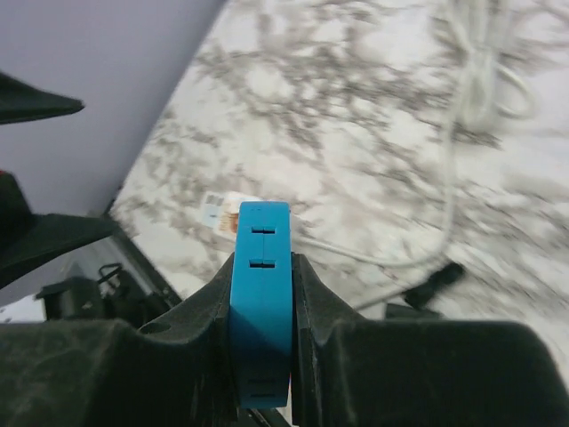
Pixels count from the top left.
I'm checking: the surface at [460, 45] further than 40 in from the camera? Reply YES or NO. NO
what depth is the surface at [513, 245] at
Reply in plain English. The camera sees the surface at [513, 245] at a depth of 32.4 cm.
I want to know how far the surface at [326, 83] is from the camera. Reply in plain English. The distance from the camera to the surface at [326, 83] is 48.4 cm.
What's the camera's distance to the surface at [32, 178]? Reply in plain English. The range from the camera to the surface at [32, 178] is 62.2 cm.
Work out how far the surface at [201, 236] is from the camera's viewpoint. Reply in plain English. The range from the camera to the surface at [201, 236] is 54.0 cm.
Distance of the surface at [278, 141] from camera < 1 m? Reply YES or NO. YES
